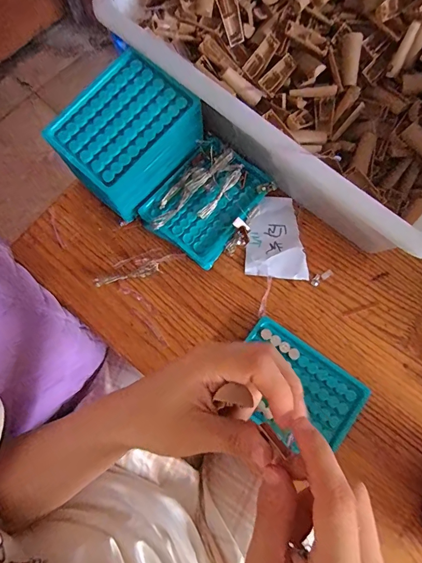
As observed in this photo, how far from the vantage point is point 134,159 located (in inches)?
14.02

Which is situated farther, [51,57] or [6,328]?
[51,57]

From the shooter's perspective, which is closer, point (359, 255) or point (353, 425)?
point (353, 425)

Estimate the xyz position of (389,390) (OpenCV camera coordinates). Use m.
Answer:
(0.187, 0.113, 0.383)

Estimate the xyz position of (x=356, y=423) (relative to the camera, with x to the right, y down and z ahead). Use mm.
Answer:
(151, 146, 380)

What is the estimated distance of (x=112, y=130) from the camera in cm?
36.0

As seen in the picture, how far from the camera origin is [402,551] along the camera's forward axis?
0.35 meters

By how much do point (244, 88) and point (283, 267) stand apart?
192mm

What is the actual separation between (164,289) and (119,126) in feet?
0.57

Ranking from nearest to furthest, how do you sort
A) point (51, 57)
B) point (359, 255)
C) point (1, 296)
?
point (1, 296)
point (359, 255)
point (51, 57)

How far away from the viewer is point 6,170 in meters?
1.04

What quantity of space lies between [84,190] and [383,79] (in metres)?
0.36

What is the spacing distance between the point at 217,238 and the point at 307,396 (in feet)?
0.63

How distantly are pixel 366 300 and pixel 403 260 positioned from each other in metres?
0.06

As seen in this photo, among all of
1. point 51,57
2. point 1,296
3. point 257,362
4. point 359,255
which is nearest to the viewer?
point 257,362

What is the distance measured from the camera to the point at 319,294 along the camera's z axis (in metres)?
0.41

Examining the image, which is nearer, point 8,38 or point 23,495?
point 23,495

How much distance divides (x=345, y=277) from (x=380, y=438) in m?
0.17

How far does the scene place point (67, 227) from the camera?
16.99 inches

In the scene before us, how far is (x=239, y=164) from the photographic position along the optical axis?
41.5cm

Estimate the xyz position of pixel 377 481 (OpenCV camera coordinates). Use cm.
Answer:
(16.4, 19.8, 36.3)

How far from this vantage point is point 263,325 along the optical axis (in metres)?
0.39

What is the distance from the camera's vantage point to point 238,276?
0.42 meters
